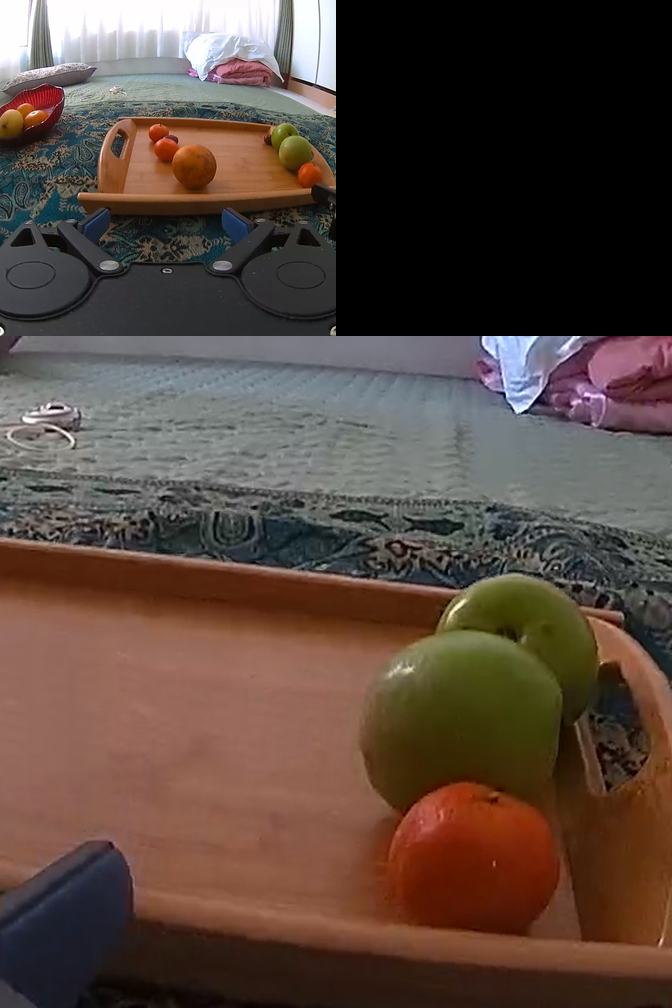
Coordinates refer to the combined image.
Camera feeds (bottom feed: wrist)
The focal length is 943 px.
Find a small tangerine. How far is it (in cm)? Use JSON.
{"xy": [475, 859], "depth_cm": 21.5}
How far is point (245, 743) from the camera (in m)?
0.306
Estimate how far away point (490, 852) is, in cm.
21.6
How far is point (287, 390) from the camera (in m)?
1.343
